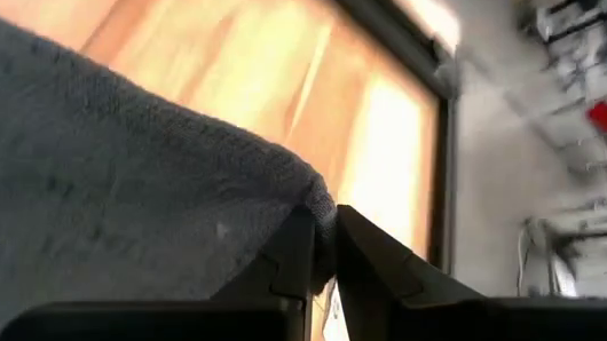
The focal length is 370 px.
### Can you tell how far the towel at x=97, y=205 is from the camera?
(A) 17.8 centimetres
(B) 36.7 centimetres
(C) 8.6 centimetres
A

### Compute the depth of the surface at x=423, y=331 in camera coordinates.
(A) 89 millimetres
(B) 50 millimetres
B

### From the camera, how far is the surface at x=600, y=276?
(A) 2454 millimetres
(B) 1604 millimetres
A

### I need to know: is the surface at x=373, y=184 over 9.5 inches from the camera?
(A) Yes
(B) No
A

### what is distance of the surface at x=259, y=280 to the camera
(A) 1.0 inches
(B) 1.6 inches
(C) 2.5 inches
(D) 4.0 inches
C

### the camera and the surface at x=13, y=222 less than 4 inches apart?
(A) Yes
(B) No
B

